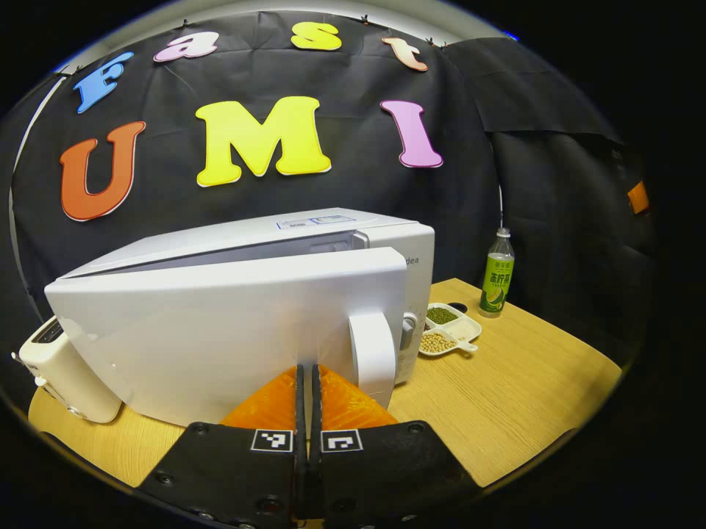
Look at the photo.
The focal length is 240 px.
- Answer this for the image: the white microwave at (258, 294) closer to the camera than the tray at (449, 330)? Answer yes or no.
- yes
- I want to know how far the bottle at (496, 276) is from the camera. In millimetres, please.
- roughly 409 mm
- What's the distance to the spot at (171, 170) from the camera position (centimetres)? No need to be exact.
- roughly 38 cm
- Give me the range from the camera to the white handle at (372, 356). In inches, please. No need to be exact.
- roughly 5 in
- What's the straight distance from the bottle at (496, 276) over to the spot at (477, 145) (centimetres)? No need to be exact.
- roughly 69 cm
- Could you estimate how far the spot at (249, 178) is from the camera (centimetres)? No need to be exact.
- roughly 48 cm
